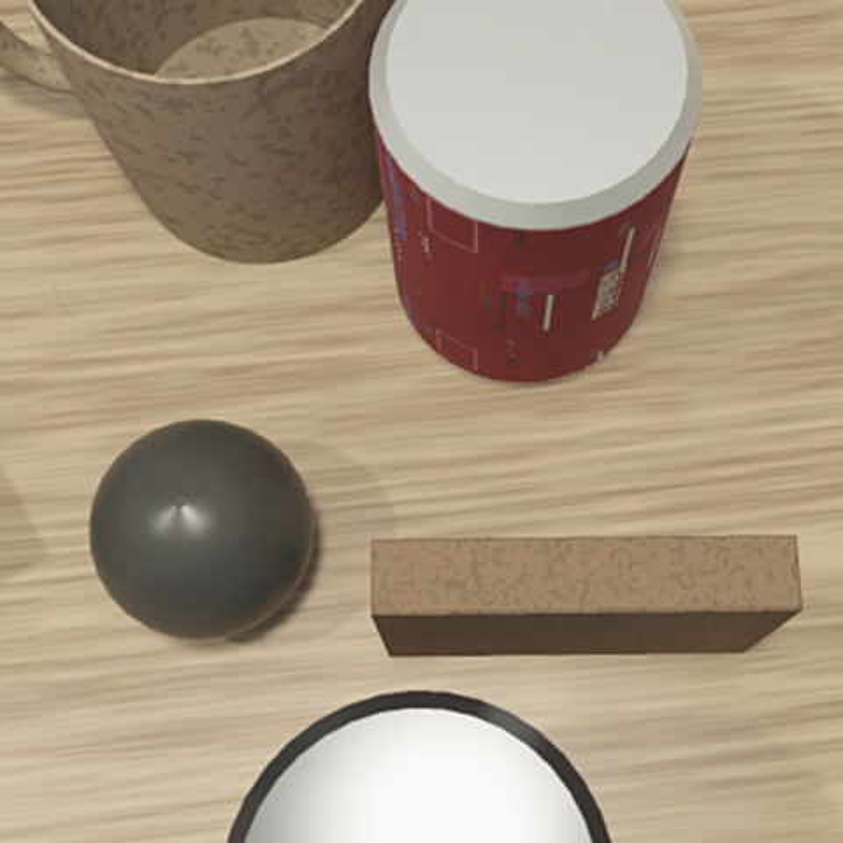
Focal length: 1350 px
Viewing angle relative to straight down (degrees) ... 18 deg
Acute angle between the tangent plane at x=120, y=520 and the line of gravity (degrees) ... 56 deg
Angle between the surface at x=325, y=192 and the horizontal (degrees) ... 88 deg
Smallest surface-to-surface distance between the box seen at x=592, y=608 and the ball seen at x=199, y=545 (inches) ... 0.8 inches
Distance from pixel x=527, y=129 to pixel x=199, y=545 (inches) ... 4.9 inches
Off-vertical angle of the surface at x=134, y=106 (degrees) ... 0 deg
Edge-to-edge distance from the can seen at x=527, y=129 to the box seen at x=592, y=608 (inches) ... 2.3 inches
